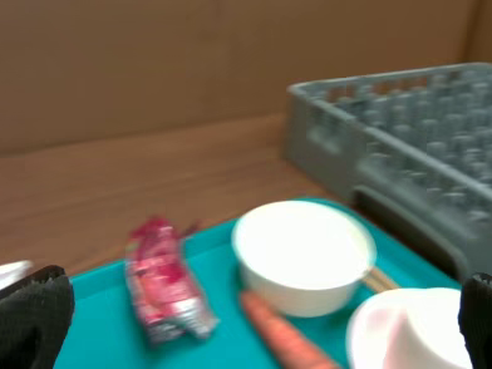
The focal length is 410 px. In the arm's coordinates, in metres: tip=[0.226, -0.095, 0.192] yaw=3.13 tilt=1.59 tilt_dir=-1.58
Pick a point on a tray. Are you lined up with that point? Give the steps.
Tray: at (106, 342)
Where the gripper would land if lowered straight down: below the picture
Offset right in the picture ~ -0.105 m
Offset up in the picture ~ 0.142 m
Picture right, in the arm's axes = (cos(yaw), sin(yaw)) = (cos(3.13), sin(3.13)) = (-1.000, 0.012)
Picture up, in the arm's axes = (-sin(yaw), cos(yaw)) = (-0.012, -1.000)
Move = offset right * picture right + offset up * picture up = -0.105 * (-1.000, 0.012) + 0.142 * (-0.012, -1.000) = (0.103, -0.143) m
Target = tip + move = (0.226, -0.095) + (0.103, -0.143) = (0.329, -0.238) m
Distance to move = sqrt(0.103**2 + (-0.143)**2) = 0.176 m
Lined up (within 0.02 m)? 0.176 >= 0.02, so no
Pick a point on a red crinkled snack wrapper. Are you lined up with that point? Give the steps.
Red crinkled snack wrapper: at (172, 308)
Where the gripper would land if lowered straight down: below the picture
Offset right in the picture ~ -0.061 m
Offset up in the picture ~ 0.168 m
Picture right, in the arm's axes = (cos(yaw), sin(yaw)) = (cos(3.13), sin(3.13)) = (-1.000, 0.012)
Picture up, in the arm's axes = (-sin(yaw), cos(yaw)) = (-0.012, -1.000)
Move = offset right * picture right + offset up * picture up = -0.061 * (-1.000, 0.012) + 0.168 * (-0.012, -1.000) = (0.059, -0.169) m
Target = tip + move = (0.226, -0.095) + (0.059, -0.169) = (0.285, -0.264) m
Distance to move = sqrt(0.059**2 + (-0.169)**2) = 0.179 m
Lined up (within 0.02 m)? 0.179 >= 0.02, so no
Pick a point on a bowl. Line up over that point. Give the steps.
Bowl: at (304, 247)
Where the gripper would land if lowered straight down: below the picture
Offset right in the picture ~ 0.047 m
Offset up in the picture ~ 0.225 m
Picture right, in the arm's axes = (cos(yaw), sin(yaw)) = (cos(3.13), sin(3.13)) = (-1.000, 0.012)
Picture up, in the arm's axes = (-sin(yaw), cos(yaw)) = (-0.012, -1.000)
Move = offset right * picture right + offset up * picture up = 0.047 * (-1.000, 0.012) + 0.225 * (-0.012, -1.000) = (-0.050, -0.224) m
Target = tip + move = (0.226, -0.095) + (-0.050, -0.224) = (0.176, -0.319) m
Distance to move = sqrt((-0.050)**2 + (-0.224)**2) = 0.230 m
Lined up to begin with (within 0.02 m)? 0.230 >= 0.02, so no
